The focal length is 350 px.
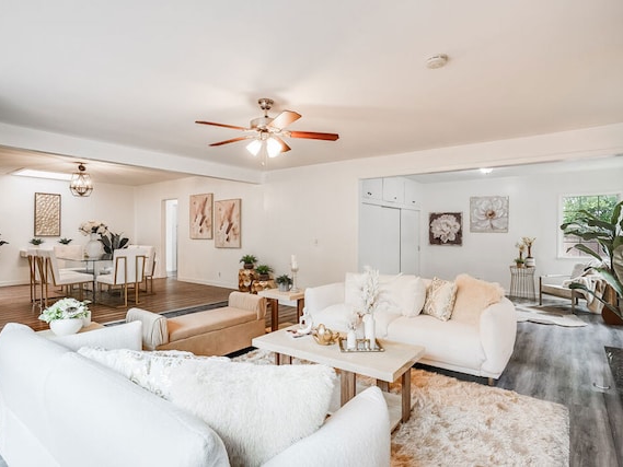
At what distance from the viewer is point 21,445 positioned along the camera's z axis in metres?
1.62

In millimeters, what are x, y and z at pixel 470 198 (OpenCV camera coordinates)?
(3441, -756, 7399)

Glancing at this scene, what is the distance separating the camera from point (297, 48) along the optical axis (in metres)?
2.24

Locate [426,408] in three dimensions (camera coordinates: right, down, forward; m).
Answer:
(0.82, 1.24, 2.44)

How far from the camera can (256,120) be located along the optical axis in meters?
3.14

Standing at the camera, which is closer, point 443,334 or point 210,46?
point 210,46

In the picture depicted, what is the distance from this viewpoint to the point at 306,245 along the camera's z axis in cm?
626

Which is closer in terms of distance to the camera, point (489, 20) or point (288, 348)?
point (489, 20)

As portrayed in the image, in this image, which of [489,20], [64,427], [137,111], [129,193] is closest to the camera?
[64,427]

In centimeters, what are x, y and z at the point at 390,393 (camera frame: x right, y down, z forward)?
(61, 122, 265)

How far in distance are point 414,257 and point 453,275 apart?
97cm

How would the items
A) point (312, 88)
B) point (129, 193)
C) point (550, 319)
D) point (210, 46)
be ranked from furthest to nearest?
1. point (129, 193)
2. point (550, 319)
3. point (312, 88)
4. point (210, 46)

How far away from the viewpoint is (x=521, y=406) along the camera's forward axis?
2.44 meters

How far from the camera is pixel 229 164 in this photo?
615cm

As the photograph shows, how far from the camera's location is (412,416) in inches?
92.5

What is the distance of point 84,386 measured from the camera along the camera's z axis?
108cm

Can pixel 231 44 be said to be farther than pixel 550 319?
No

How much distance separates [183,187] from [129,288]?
2620 millimetres

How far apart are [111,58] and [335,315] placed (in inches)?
113

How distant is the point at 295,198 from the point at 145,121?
9.94 ft

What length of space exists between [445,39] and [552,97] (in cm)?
154

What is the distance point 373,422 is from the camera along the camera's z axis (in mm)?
1135

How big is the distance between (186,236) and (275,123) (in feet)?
21.1
